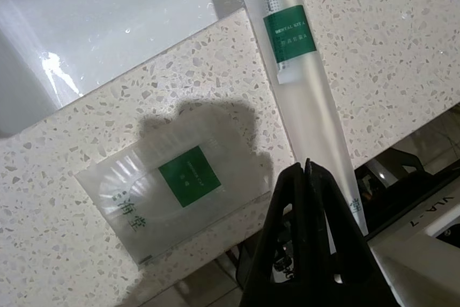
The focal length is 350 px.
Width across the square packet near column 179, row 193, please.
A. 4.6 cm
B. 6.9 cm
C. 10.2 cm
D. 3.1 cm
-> B. 6.9 cm
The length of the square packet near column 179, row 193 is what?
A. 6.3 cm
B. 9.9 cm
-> B. 9.9 cm
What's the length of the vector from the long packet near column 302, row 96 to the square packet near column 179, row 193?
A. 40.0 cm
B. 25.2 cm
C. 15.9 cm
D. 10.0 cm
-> D. 10.0 cm
